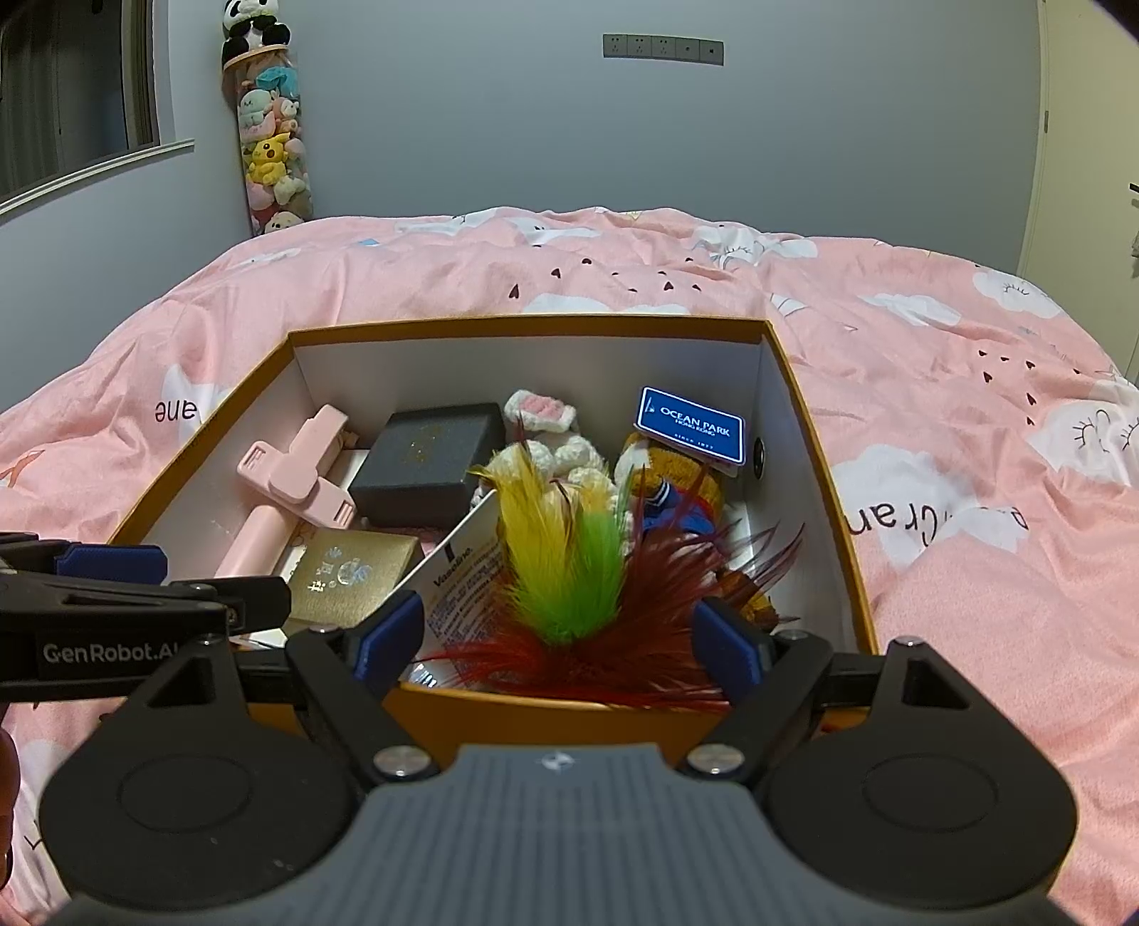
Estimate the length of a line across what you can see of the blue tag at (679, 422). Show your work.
Real size: about 6.2 cm
Edges: (639, 409), (744, 444)
Size in pixels = sqrt((744 - 639)^2 + (444 - 409)^2) = 111 px
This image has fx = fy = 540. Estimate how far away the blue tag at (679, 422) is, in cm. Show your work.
Distance = focal length * real size / size in pixels = 540 * 6.2 / 111 = 30.2 cm
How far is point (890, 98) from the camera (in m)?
1.342
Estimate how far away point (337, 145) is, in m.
1.707
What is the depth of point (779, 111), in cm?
148.6
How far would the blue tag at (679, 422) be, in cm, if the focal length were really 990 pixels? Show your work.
Distance = focal length * real size / size in pixels = 990 * 6.2 / 111 = 55.3 cm
